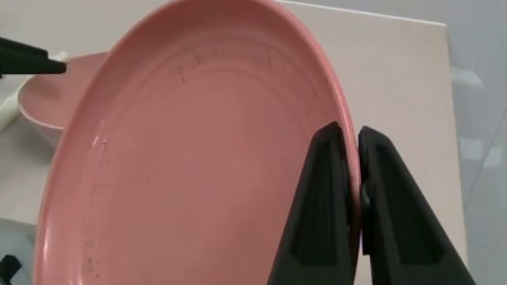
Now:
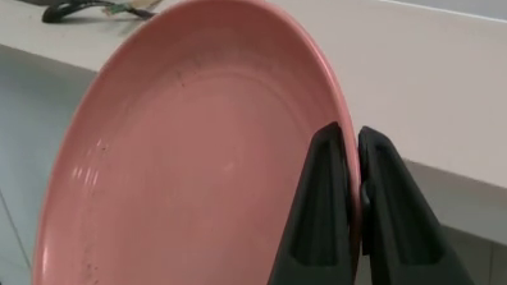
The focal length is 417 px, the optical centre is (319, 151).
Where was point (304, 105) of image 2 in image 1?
moved
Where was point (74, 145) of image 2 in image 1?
moved
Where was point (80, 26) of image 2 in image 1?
out of view
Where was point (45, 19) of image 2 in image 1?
out of view
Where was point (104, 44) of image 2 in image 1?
out of view
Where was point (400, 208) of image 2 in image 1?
on the gripper
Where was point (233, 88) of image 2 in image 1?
moved
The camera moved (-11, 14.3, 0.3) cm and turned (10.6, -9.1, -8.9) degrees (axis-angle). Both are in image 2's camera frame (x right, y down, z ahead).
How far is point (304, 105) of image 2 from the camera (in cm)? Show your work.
Same point in image 1: it moved, so can't triangulate
Depth ~ 13.9 cm
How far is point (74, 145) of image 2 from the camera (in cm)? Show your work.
Same point in image 1: it moved, so can't triangulate
Depth ~ 18.4 cm
